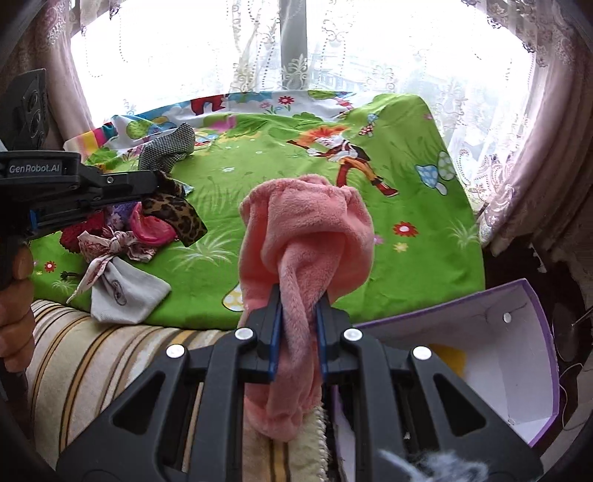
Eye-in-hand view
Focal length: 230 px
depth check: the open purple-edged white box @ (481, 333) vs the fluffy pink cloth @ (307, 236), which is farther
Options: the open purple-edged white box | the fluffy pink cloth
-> the open purple-edged white box
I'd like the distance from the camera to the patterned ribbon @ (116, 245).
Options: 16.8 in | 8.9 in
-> 8.9 in
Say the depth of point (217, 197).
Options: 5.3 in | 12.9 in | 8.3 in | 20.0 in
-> 12.9 in
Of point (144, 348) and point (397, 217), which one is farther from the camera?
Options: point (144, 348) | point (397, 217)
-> point (397, 217)
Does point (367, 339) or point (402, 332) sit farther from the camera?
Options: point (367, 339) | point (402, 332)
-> point (402, 332)
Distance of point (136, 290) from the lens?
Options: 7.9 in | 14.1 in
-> 7.9 in
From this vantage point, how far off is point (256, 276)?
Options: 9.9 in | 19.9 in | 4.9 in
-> 4.9 in
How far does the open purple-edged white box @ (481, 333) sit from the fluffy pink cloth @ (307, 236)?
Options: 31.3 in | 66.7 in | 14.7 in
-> 14.7 in
